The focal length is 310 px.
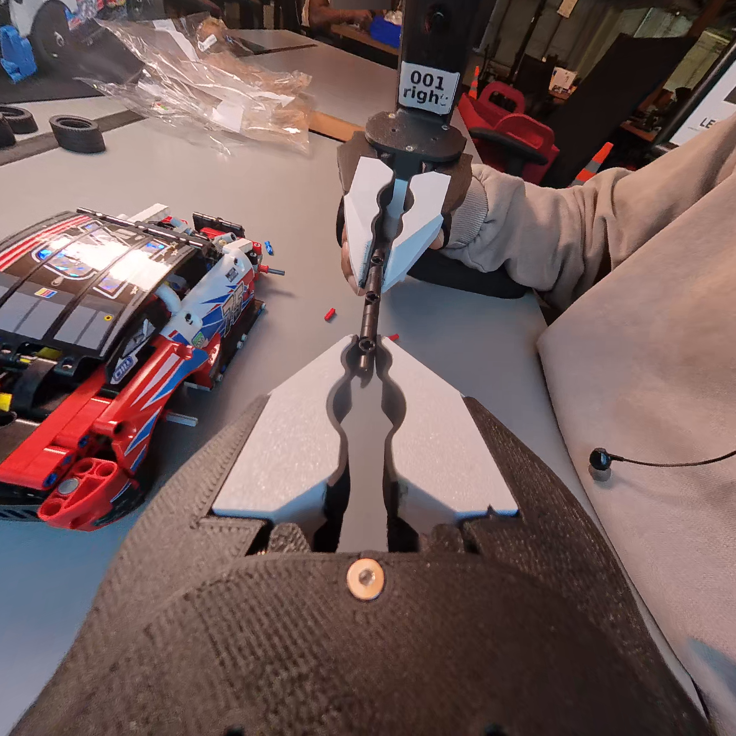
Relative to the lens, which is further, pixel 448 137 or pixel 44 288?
pixel 448 137

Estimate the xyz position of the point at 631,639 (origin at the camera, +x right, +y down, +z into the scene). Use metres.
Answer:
(0.040, 0.041, 0.047)

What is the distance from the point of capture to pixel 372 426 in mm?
214

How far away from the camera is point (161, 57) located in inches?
16.26

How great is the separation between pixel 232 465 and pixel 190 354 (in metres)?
0.119

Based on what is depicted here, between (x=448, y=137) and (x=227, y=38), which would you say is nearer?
(x=448, y=137)

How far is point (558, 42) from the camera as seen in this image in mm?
4410

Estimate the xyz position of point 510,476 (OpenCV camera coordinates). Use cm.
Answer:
(3.3, 2.5, 7.2)

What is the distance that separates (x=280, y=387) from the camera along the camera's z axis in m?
0.100

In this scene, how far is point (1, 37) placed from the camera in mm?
349

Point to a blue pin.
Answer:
(268, 247)

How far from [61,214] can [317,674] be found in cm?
24.0

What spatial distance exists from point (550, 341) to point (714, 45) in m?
6.895

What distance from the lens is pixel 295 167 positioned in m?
0.472

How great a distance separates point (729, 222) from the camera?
214mm

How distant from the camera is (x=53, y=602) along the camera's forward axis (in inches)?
4.90

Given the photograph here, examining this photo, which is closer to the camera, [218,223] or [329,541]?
[329,541]

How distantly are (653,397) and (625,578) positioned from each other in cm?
11.7
